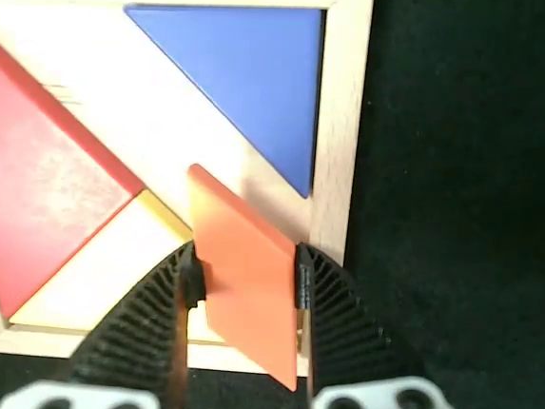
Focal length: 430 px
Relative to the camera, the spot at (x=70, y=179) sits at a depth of 0.128 meters.
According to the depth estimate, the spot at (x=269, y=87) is 0.114 meters from the camera.
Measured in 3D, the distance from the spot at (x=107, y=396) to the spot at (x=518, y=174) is 0.115 meters.
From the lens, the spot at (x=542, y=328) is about 0.140 meters away.
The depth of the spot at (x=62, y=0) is 0.110 meters.
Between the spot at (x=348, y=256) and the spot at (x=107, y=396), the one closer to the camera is the spot at (x=107, y=396).
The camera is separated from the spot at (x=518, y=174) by 0.121 meters.
